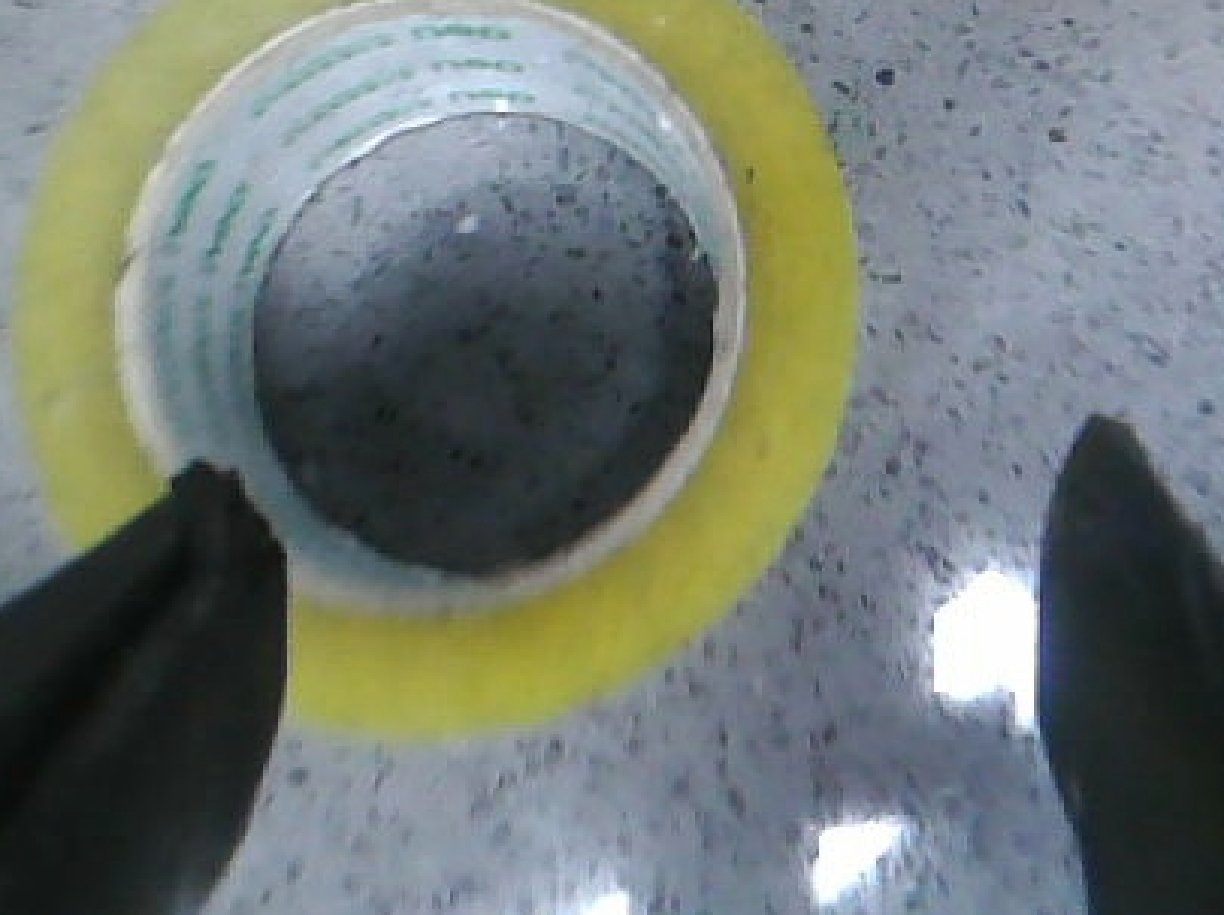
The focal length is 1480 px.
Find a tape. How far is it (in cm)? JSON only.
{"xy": [376, 19], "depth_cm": 20.5}
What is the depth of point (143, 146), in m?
0.20
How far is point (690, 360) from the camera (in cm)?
24.0
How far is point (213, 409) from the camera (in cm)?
21.3
